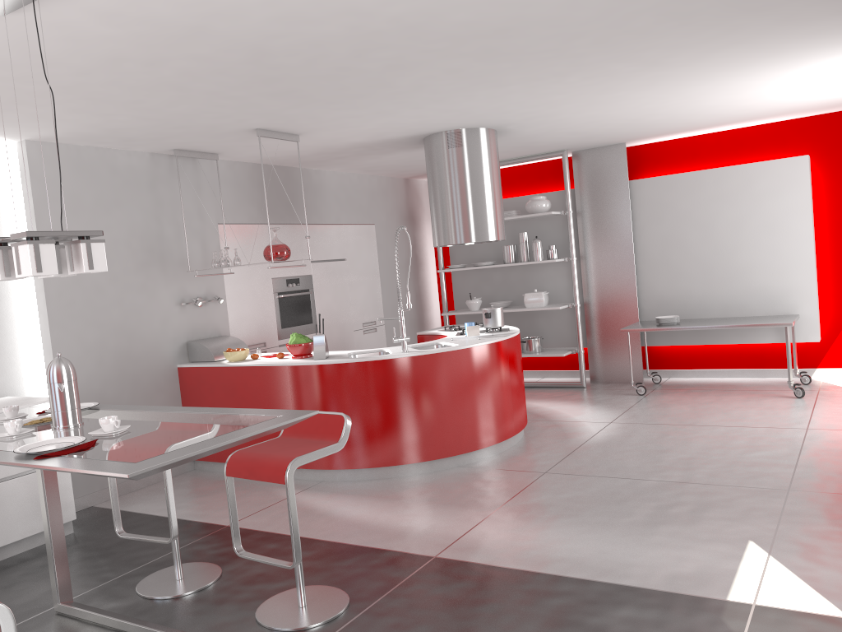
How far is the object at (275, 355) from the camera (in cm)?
592.8
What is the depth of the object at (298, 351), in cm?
559.4
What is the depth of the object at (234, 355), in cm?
582.1
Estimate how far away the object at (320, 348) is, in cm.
541.0
